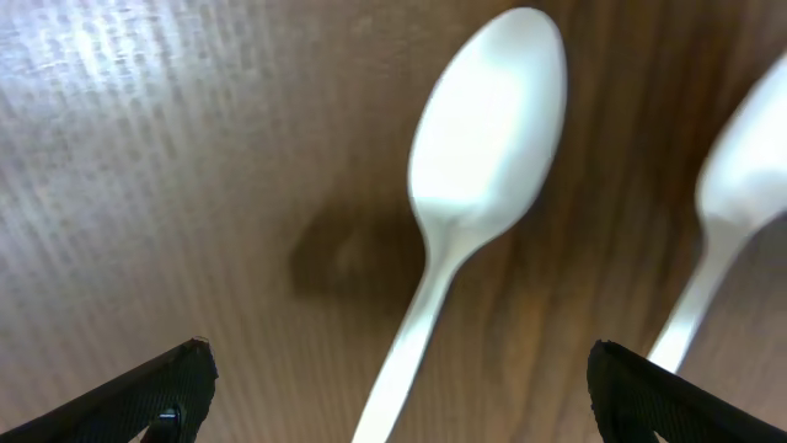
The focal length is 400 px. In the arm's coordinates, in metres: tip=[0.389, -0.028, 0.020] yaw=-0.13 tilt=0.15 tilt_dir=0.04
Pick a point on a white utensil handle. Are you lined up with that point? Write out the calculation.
White utensil handle: pixel (406, 355)
Going straight down, the gripper lands at: (378, 289)
Gap right in the picture: about 0.008 m
Gap up in the picture: about -0.026 m
Picture right, in the arm's axes = (cos(yaw), sin(yaw)) = (cos(-0.13), sin(-0.13)) = (0.992, -0.130)
Picture up, in the arm's axes = (-sin(yaw), cos(yaw)) = (0.130, 0.992)
Move = gap right * picture right + gap up * picture up = 0.008 * (0.992, -0.130) + (-0.026) * (0.130, 0.992) = (0.005, -0.027) m
New position = tip + move = (0.389, -0.028) + (0.005, -0.027) = (0.394, -0.055) m
Distance to move = sqrt(0.005^2 + (-0.027)^2) = 0.027 m
Lined up (within 0.02 m)? 0.027 >= 0.02, so no
